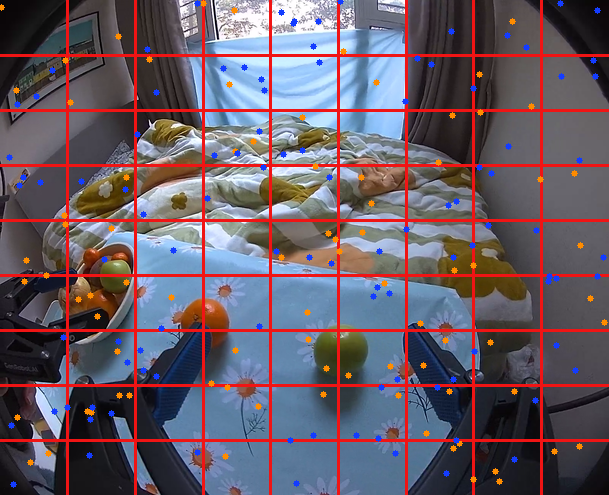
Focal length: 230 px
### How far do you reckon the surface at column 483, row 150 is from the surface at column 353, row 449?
About 1291 millimeters.

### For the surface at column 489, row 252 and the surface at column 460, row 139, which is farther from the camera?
Farther: the surface at column 460, row 139

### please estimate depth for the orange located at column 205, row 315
Its depth is about 228 millimeters.

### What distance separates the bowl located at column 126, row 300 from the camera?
The camera is 257 millimeters from the bowl located at column 126, row 300.

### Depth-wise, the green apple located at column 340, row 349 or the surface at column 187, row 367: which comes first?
Should be the surface at column 187, row 367.

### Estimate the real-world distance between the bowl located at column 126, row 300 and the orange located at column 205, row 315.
148 millimeters or so.

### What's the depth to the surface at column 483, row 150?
814 millimeters from the camera.

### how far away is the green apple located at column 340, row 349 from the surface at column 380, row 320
About 86 millimeters.

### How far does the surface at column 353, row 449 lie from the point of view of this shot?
It's about 171 millimeters away.

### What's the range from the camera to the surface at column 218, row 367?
Looks like 234 millimeters.

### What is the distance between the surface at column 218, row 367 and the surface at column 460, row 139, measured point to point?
Roughly 1385 millimeters.

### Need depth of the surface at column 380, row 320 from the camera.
Depth: 262 millimeters.

